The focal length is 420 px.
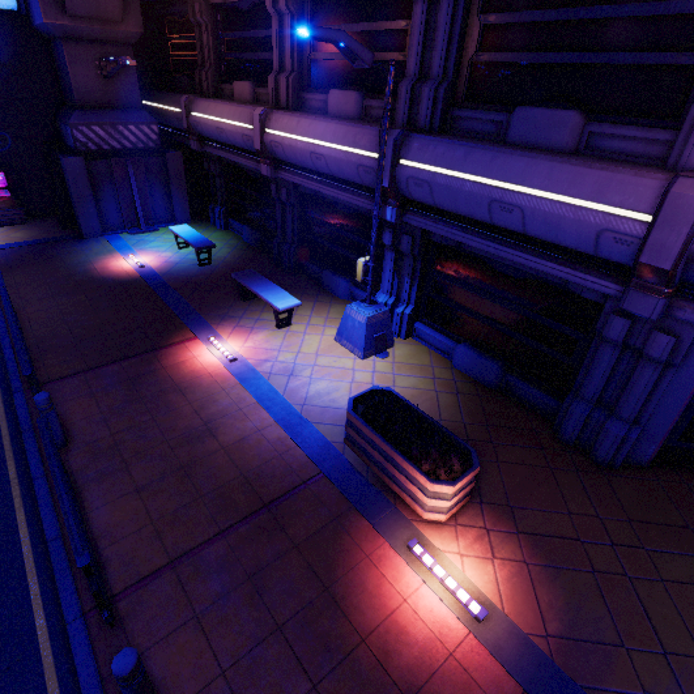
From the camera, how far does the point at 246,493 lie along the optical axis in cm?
647

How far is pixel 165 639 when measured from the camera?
4.81 meters

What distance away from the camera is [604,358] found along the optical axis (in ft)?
22.8

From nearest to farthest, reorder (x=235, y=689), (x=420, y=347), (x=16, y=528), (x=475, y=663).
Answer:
(x=235, y=689), (x=475, y=663), (x=16, y=528), (x=420, y=347)

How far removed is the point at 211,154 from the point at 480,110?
1143 centimetres

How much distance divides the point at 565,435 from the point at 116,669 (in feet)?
24.0

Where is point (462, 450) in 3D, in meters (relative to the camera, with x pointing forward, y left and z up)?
(6.54, -1.76, -1.57)

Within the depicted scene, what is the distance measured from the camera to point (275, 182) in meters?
12.7

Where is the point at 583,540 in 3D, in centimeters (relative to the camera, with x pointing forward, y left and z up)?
(621, -339, -276)

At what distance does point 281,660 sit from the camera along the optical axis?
186 inches

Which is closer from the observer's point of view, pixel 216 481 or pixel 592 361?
pixel 216 481

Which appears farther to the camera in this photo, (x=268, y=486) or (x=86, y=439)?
(x=86, y=439)

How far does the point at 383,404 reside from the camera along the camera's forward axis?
7.05 metres

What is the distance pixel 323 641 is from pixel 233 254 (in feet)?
40.3

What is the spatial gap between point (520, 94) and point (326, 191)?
4765mm

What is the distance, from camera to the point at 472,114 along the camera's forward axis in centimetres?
747

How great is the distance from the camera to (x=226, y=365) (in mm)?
9096

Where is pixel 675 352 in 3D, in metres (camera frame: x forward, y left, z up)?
(6.13, -4.71, -0.06)

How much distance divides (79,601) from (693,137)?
9.33m

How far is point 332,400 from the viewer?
8.39 m

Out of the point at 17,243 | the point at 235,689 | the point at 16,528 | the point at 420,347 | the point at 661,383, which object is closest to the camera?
the point at 235,689

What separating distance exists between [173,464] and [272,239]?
9.67 meters

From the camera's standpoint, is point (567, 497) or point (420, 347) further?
point (420, 347)
